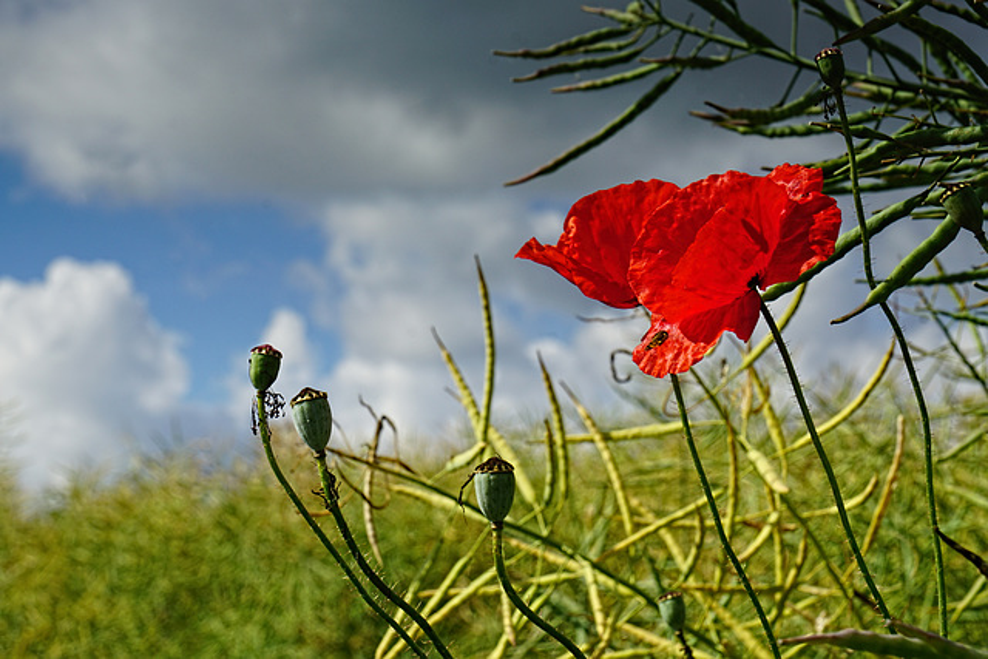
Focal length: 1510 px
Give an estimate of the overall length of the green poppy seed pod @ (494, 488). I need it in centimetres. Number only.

1.6

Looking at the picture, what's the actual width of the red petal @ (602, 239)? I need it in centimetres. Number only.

3.6

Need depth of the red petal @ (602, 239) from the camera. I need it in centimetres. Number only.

42.1

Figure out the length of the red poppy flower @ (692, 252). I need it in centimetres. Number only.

8.5

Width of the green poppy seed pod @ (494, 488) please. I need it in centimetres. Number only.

0.9

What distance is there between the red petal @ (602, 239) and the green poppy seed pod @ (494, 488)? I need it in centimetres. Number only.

9.5

